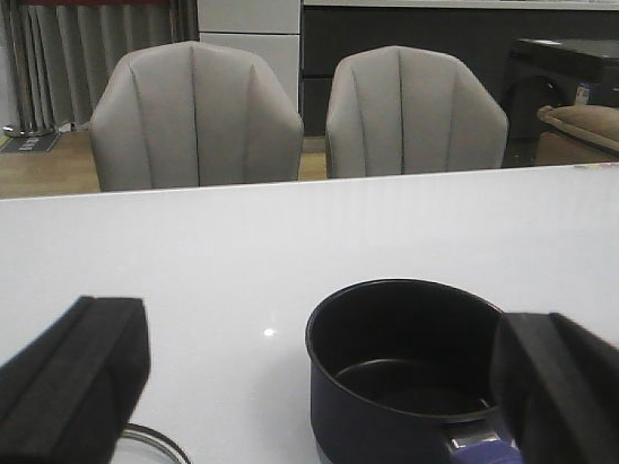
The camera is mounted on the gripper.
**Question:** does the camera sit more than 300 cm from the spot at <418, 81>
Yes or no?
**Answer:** No

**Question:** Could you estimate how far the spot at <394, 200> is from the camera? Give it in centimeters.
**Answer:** 89 cm

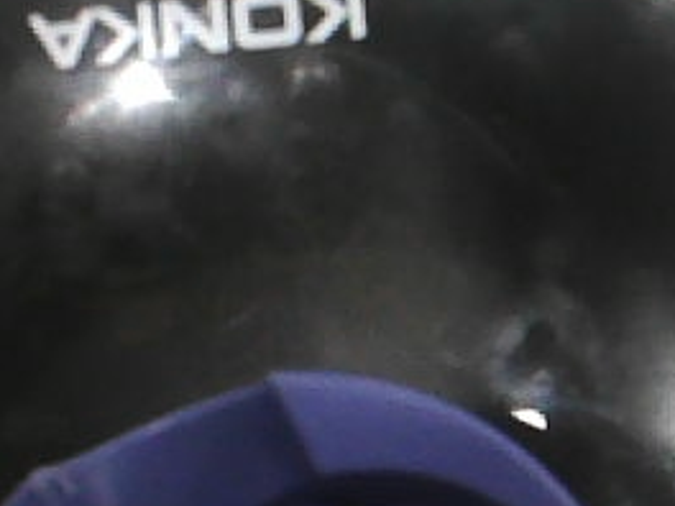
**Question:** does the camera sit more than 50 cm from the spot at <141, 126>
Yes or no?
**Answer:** No

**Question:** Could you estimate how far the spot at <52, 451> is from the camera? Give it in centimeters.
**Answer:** 23 cm

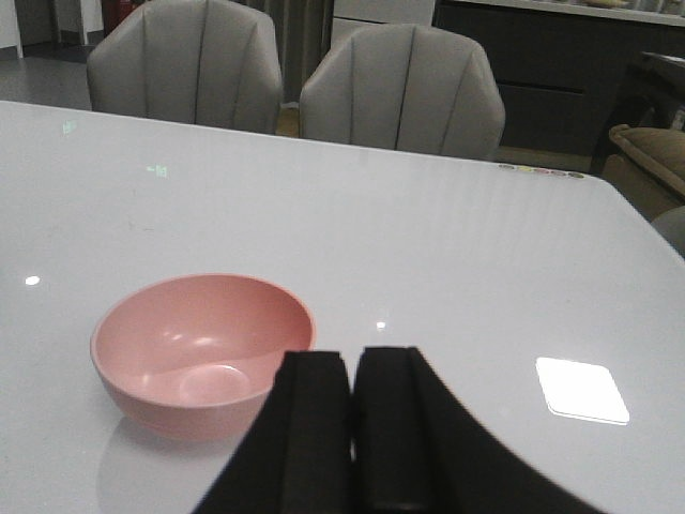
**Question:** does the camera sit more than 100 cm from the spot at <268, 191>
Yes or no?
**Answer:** No

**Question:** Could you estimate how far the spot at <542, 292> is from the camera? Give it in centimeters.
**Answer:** 52 cm

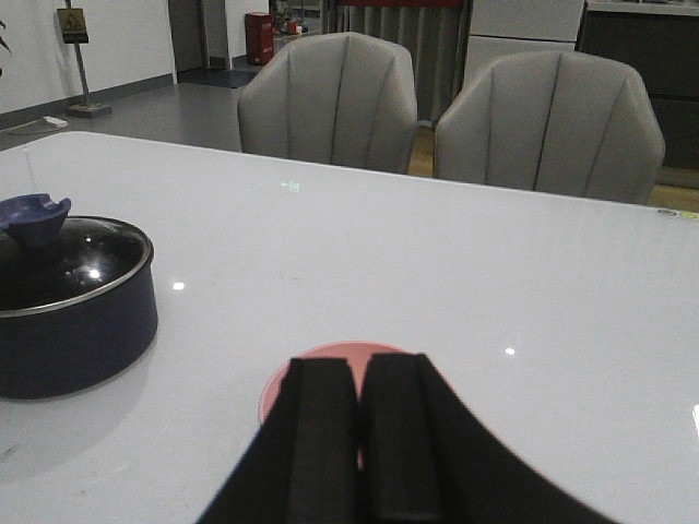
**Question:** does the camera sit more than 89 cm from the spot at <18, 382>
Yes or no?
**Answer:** No

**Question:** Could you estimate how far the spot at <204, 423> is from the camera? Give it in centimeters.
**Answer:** 42 cm

